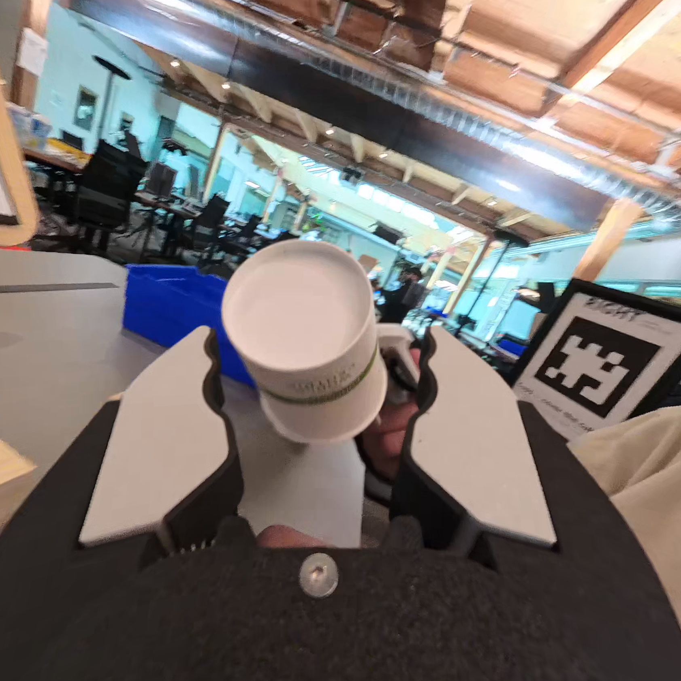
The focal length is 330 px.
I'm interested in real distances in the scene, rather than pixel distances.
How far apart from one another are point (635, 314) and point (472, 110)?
3633 millimetres

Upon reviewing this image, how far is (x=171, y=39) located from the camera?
13.399 ft

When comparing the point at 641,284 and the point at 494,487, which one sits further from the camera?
the point at 641,284

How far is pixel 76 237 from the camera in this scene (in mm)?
2712

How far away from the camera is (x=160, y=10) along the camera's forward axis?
398.2 centimetres

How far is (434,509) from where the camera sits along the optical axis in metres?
0.067

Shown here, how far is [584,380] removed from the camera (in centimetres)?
65.3

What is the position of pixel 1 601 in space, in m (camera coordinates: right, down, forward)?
(-0.052, 0.040, 0.045)

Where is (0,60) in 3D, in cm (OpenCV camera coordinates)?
(-516.2, -421.4, 475.7)

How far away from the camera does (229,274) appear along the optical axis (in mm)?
2653

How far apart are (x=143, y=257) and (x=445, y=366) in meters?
4.380

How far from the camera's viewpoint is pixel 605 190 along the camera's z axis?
11.351 ft

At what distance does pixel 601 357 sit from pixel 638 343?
57 mm

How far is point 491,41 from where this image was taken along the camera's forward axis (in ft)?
10.632

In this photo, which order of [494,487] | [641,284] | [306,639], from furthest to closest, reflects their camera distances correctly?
[641,284]
[494,487]
[306,639]

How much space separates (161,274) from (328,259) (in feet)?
1.777

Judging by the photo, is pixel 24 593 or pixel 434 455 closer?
pixel 24 593

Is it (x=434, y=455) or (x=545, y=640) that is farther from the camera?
(x=434, y=455)

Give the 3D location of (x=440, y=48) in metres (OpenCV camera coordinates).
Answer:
(0.924, -2.750, 3.225)

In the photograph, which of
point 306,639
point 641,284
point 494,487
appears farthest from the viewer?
point 641,284

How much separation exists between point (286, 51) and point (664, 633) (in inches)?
185.88

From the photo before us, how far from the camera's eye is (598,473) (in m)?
0.401

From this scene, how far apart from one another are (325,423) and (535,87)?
180.81 inches
